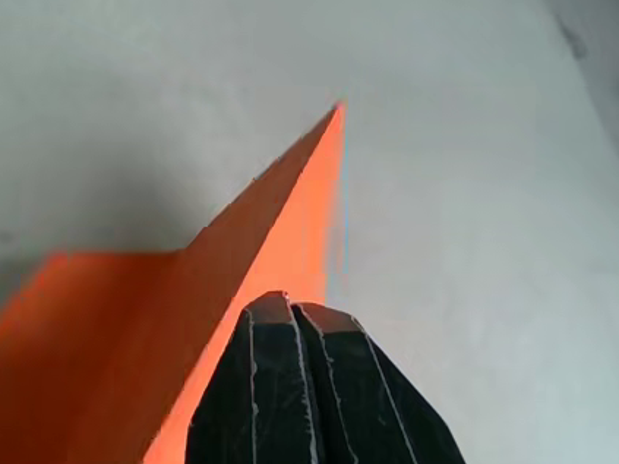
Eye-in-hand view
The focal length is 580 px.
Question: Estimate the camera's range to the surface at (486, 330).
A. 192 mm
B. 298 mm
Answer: A. 192 mm

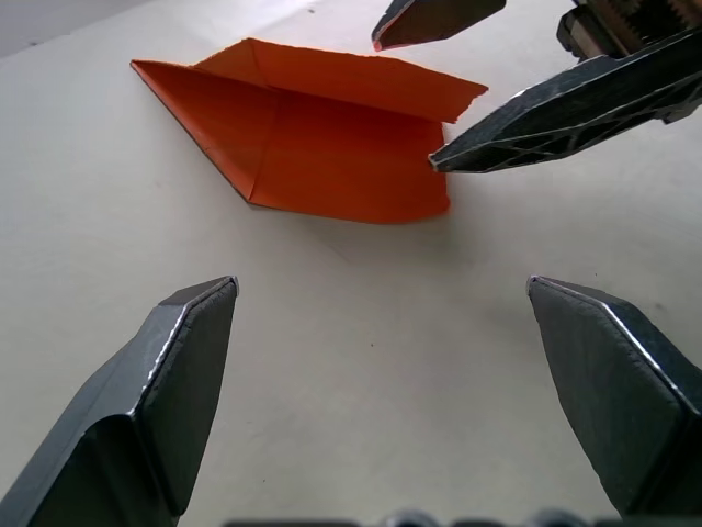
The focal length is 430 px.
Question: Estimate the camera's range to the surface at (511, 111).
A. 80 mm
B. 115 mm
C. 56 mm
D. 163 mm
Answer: B. 115 mm

